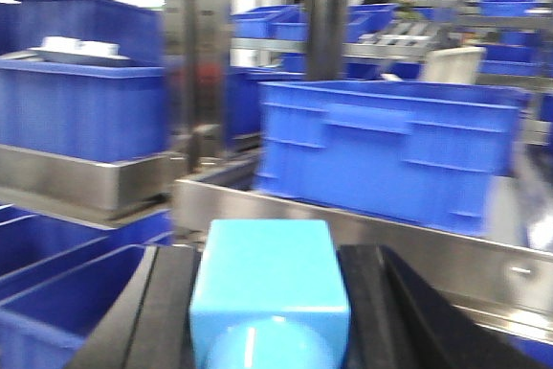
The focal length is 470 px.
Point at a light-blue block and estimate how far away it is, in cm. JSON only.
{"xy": [267, 307], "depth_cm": 8.8}
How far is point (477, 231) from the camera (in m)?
0.583
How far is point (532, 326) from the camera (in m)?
0.536
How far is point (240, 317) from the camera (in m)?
0.087
